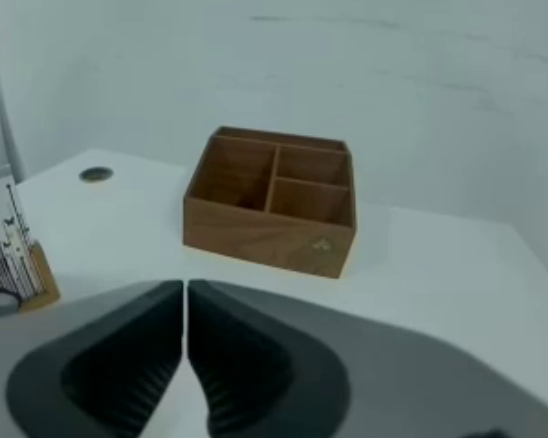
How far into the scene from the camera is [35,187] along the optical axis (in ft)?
1.233

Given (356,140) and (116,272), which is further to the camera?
(356,140)

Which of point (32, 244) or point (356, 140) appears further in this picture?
point (356, 140)

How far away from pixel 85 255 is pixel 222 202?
0.215 meters

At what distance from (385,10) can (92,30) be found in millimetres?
790

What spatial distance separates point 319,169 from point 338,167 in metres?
0.025

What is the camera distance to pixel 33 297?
205 millimetres

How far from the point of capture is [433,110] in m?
0.596

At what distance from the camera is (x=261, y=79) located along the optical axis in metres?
0.604

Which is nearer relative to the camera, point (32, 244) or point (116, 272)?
point (32, 244)

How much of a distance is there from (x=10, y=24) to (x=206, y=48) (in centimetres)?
87.3

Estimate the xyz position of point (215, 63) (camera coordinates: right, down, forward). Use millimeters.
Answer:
(-126, -375, 593)

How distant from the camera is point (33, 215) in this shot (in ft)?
1.055

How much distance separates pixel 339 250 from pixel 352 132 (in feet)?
1.345

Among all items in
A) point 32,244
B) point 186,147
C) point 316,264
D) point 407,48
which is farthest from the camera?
point 186,147

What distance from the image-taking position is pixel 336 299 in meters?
0.328

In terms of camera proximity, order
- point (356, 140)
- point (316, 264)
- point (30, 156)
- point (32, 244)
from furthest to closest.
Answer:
point (30, 156) → point (356, 140) → point (316, 264) → point (32, 244)

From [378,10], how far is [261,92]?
0.322 meters

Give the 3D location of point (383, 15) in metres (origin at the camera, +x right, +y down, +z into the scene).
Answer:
(0.264, -0.404, 0.503)

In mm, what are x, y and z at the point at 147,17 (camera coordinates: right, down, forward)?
(-302, -519, 538)

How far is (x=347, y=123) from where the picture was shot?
25.06 inches

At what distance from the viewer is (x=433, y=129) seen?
2.026 feet

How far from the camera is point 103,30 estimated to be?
0.561 meters
